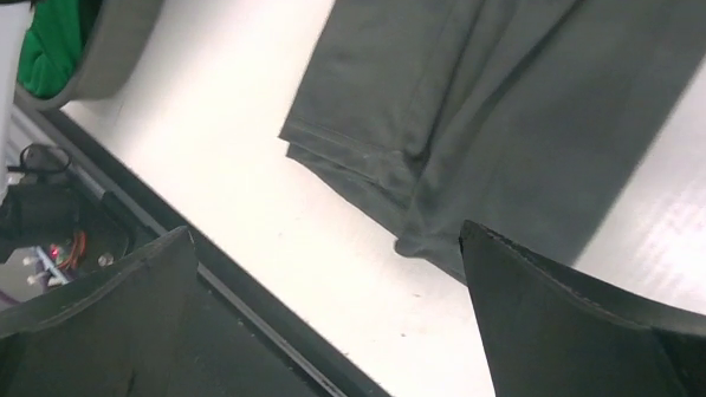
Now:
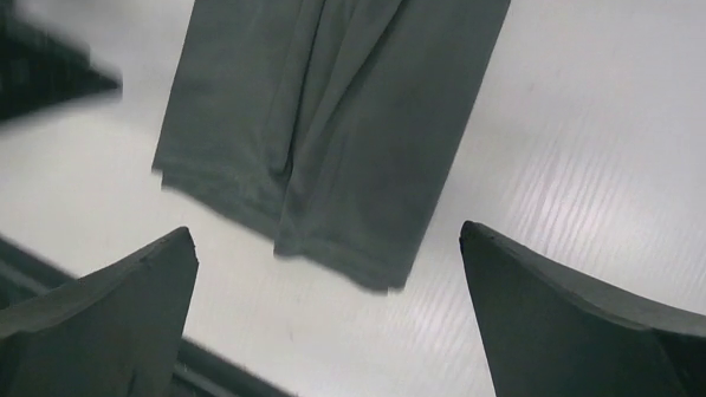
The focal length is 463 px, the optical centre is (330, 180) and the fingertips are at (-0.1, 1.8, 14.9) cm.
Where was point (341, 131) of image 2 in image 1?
[492, 123]
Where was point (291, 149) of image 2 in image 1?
[432, 134]
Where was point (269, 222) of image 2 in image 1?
[394, 212]
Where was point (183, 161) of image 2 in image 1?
[312, 131]
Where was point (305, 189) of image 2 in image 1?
[441, 183]
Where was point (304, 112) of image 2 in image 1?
[453, 95]
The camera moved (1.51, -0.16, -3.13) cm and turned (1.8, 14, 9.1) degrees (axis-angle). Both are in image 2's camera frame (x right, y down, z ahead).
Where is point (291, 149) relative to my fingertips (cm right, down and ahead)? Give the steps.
Match in image 1: (432, 134)
Lens distortion: small
With the camera's turn undone = (432, 134) rotated by (-1.8, -14, -9.1) degrees = (310, 143)
Shift in x = 310 - 291 = 19 px
Pixels from centre = 310 - 330 = -20 px
Depth = (focal length * move right - pixels from centre * move ahead) / shift = (463 * 1.51 - (-20) * (-3.13)) / 19 = (699.13 - 62.6) / 19 = 636.53 / 19 = 33.5 cm
Right of the camera = (x - centre x) * depth / focal length = (291 - 330) * 33.5 / 463 = -2.8 cm
Down from the camera = (y - centre y) * depth / focal length = (149 - 180) * 33.5 / 463 = -2.2 cm
From the fingertips = (right, down, depth) - fingertips = (-2.8, -2.2, 33.5) - (-0.1, 1.8, 14.9) = (-2.7, -4.0, 18.6) cm
Would closing now pinch that exact spot? no
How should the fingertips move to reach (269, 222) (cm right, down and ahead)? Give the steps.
Match in image 1: (394, 212)
Lens distortion: small
With the camera's turn undone = (394, 212) rotated by (-1.8, -14, -9.1) degrees = (286, 225)
Shift in x = 286 - 269 = 17 px
Pixels from centre = 286 - 330 = -44 px
Depth = (focal length * move right - pixels from centre * move ahead) / shift = (463 * 1.51 - (-44) * (-3.13)) / 17 = (699.13 - 137.72) / 17 = 561.41 / 17 = 33.0 cm
Right of the camera = (x - centre x) * depth / focal length = (269 - 330) * 33.0 / 463 = -4.3 cm
Down from the camera = (y - centre y) * depth / focal length = (222 - 180) * 33.0 / 463 = 3.0 cm
From the fingertips = (right, down, depth) - fingertips = (-4.3, 3.0, 33.0) - (-0.1, 1.8, 14.9) = (-4.2, 1.2, 18.1) cm
Would closing now pinch that exact spot? no
